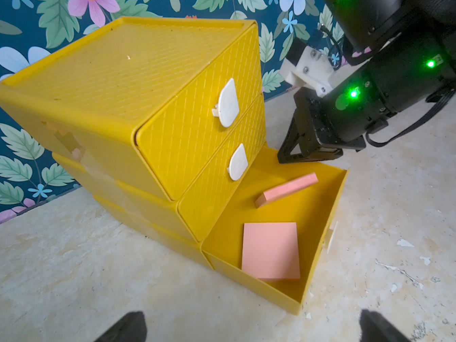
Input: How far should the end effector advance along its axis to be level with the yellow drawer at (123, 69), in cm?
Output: 17.2
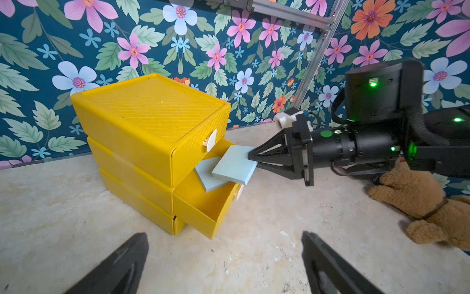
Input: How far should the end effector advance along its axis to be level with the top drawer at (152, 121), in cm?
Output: 17.9
